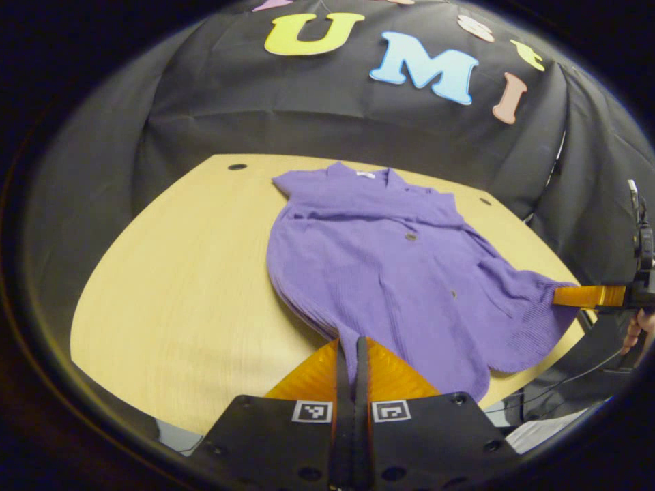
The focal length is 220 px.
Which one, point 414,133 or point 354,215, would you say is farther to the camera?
point 414,133

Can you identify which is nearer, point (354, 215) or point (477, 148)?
point (354, 215)

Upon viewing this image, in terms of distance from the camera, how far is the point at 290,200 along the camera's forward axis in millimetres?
425

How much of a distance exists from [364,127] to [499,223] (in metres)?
0.603

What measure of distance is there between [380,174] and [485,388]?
2.199ft

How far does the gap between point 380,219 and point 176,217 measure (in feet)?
1.377

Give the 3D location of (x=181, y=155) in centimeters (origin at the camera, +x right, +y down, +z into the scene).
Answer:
(-66.1, -45.3, 73.2)

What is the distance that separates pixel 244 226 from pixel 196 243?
93mm

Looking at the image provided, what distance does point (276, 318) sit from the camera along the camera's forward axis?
0.782 feet

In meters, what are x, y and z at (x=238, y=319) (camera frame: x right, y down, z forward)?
(-0.107, 0.097, 0.230)

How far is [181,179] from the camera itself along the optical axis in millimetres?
517

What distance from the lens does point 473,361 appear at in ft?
0.588

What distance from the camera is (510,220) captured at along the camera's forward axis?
0.601 m

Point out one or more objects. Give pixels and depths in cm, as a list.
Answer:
- purple garment (386, 266): 31.0 cm
- light wooden table (187, 273): 27.2 cm

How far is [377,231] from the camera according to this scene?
0.382m

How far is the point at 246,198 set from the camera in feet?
1.494

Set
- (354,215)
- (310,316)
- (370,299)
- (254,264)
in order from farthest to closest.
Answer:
1. (354,215)
2. (254,264)
3. (370,299)
4. (310,316)

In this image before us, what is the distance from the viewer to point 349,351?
120mm
